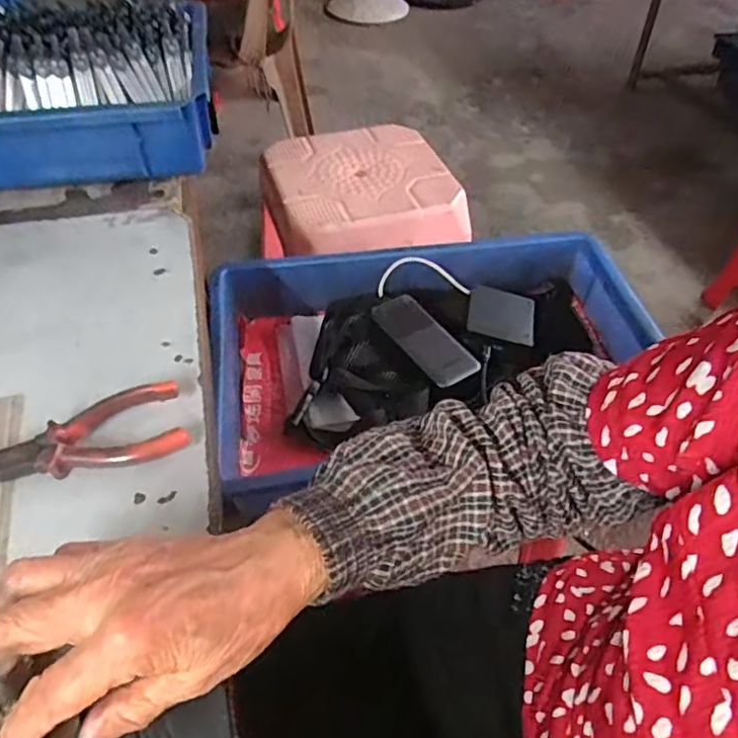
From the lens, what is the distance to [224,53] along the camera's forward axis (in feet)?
5.188

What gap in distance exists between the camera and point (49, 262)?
523mm

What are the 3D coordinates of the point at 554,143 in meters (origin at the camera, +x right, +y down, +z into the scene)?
(0.708, -0.858, 2.291)

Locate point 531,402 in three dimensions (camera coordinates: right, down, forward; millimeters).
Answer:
(102, 21, 371)

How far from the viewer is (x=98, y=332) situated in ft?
1.518

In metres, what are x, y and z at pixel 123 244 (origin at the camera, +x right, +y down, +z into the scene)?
(-0.214, -0.108, 0.541)

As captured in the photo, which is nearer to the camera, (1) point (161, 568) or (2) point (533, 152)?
(1) point (161, 568)

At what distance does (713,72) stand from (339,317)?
8.126ft

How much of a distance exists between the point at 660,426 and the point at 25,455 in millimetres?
357

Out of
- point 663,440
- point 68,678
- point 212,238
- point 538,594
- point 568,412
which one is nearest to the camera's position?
point 68,678

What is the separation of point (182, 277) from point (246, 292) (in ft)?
0.605

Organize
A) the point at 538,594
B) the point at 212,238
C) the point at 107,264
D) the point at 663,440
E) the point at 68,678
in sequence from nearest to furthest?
1. the point at 68,678
2. the point at 663,440
3. the point at 538,594
4. the point at 107,264
5. the point at 212,238

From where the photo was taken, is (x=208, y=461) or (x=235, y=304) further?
(x=235, y=304)

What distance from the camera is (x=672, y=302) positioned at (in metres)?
1.536

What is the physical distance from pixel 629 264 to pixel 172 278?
4.443 feet

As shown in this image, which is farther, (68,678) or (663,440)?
(663,440)

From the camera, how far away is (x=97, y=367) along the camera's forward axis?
436 mm

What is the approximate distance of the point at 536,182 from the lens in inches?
86.38

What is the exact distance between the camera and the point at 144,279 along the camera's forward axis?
0.506 m

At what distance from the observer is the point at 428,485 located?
31.7cm

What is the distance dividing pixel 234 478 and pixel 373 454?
0.604 feet

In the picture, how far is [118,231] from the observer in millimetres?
552

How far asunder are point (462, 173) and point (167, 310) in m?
1.721
